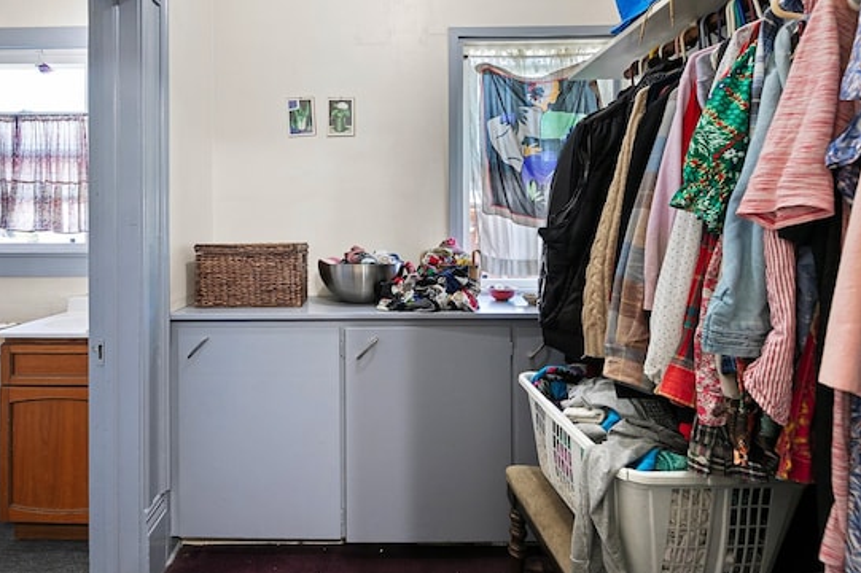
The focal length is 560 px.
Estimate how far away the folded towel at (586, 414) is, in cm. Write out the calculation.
Opposite edges: (563, 414), (605, 415)
Physical size ≈ 9.5 cm
Size in the image = √((605 − 563)² + (415 − 414)²) = 42 px
Distance = focal length × physical size / size in the image = 560 × 9.5 / 42 = 126.7 cm
